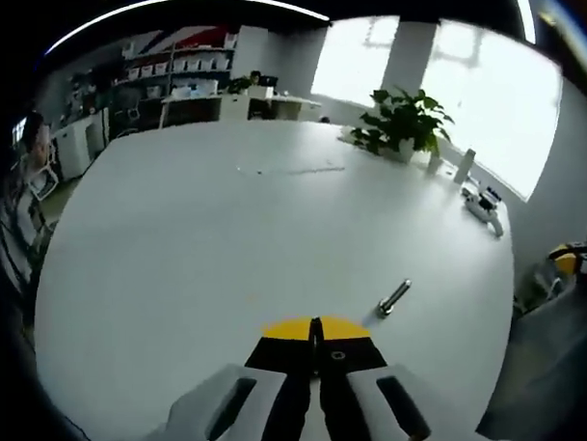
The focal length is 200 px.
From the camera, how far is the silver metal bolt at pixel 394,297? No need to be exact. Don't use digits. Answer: One hundred eighty-three millimetres
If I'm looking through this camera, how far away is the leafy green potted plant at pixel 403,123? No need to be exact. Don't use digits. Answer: Six hundred ninety-nine millimetres
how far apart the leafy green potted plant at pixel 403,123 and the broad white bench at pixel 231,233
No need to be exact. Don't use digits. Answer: Eight hundred twelve millimetres
